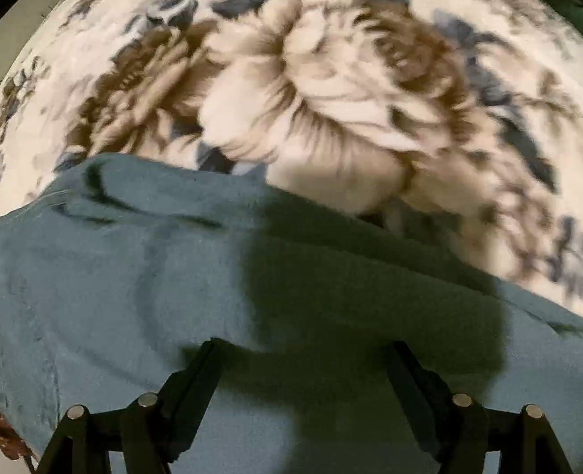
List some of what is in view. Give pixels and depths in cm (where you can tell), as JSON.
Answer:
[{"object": "teal pants", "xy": [122, 258]}, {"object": "floral blanket", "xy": [344, 79], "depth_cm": 12.3}]

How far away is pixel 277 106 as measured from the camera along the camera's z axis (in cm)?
12.8

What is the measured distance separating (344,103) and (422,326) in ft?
0.36

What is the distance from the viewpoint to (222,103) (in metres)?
0.13

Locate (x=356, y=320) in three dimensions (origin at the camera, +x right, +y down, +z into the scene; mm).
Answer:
(27, 34, 107)

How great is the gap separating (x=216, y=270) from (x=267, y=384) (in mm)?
54

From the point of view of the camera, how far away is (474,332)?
0.10 metres

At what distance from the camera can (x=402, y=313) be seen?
0.349 feet

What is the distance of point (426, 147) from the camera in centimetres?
11.8

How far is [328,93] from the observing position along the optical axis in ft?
0.41

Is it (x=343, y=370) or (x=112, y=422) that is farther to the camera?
(x=343, y=370)

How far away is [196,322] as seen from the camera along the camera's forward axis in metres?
0.11

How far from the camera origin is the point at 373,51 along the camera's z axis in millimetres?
122

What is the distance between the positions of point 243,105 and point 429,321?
5.35 inches

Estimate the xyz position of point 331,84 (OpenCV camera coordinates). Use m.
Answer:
(0.019, -0.078, 0.124)

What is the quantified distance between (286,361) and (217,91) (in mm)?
141

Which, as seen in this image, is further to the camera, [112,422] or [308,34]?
[308,34]
